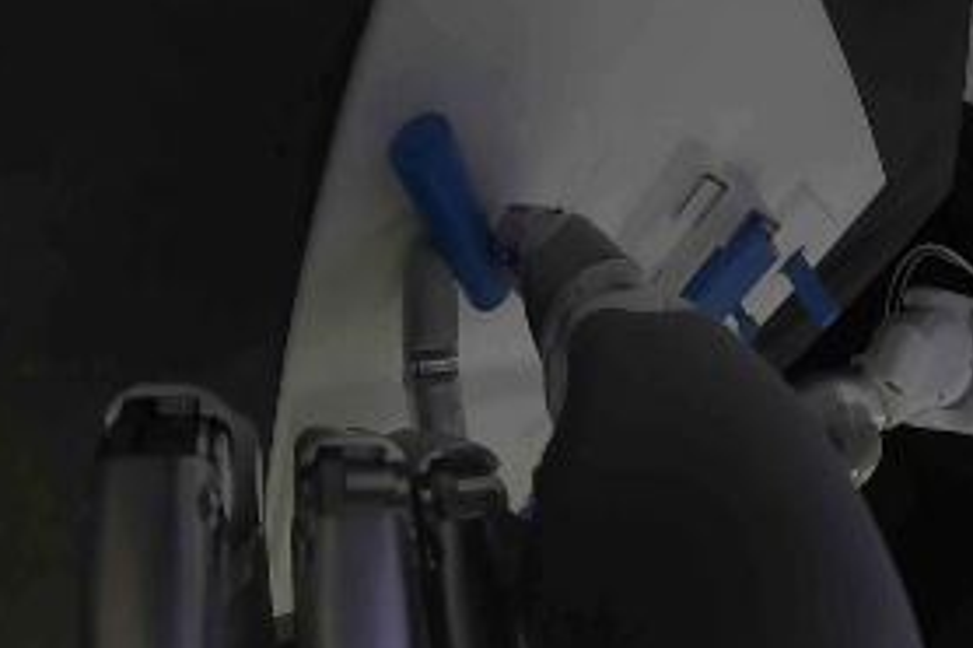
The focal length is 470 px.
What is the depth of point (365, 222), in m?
0.113
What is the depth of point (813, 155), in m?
0.210
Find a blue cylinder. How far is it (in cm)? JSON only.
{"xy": [428, 162], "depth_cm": 9.7}
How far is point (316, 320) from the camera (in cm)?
12.7
